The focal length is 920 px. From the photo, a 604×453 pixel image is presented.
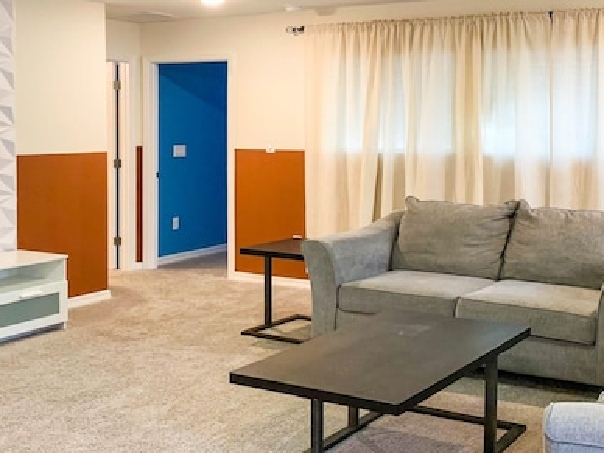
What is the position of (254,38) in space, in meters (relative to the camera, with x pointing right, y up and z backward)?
(-0.39, 1.56, -7.63)

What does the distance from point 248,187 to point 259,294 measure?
1043mm

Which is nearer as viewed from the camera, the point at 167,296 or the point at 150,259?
the point at 167,296

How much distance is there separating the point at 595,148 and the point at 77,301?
12.3 ft

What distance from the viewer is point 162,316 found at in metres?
6.34

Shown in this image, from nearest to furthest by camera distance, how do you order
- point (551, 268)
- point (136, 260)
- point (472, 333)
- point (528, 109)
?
point (472, 333) < point (551, 268) < point (528, 109) < point (136, 260)

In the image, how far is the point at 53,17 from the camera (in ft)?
20.9

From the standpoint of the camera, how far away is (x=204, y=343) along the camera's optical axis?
5614 mm

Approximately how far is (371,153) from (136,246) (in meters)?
2.50

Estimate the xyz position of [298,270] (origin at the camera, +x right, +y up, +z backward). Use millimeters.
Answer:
(-34, -357, -7593)

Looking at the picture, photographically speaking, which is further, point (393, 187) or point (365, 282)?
point (393, 187)

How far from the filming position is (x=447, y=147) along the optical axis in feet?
22.4

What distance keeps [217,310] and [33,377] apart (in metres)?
1.93

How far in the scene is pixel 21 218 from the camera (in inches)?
246

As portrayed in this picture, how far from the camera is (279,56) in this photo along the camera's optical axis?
296 inches

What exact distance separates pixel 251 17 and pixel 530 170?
2.64m

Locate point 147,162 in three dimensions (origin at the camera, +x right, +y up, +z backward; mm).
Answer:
(-1392, 574, -8237)

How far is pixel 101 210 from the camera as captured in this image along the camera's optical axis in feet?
22.7

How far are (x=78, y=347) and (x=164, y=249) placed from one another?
3169 millimetres

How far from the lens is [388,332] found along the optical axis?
3918mm

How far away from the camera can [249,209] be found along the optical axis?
7777mm

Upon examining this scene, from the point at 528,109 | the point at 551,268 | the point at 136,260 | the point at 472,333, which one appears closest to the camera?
the point at 472,333

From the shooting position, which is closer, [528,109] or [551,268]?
[551,268]
